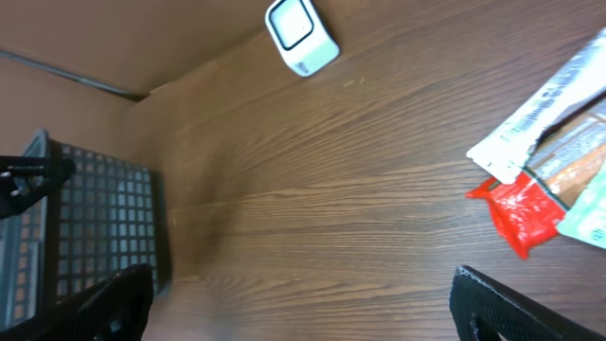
Input: how far left or right do the fingers have to go to be in line with the green packet
Measure in inches. A rough figure will do.
Output: right by 11 inches
Input: what is distance of the green packet to the camera
Measure in inches. A rough figure will do.
Output: roughly 12 inches
